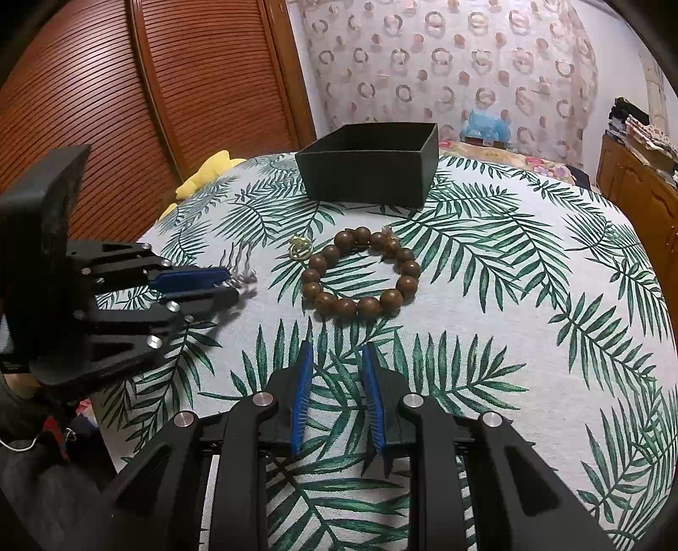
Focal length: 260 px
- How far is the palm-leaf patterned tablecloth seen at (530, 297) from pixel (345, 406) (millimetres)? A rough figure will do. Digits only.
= 135
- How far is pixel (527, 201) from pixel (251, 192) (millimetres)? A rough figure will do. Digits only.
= 352
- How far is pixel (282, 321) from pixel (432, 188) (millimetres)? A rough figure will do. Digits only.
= 209
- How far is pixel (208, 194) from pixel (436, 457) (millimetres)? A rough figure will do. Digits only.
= 470
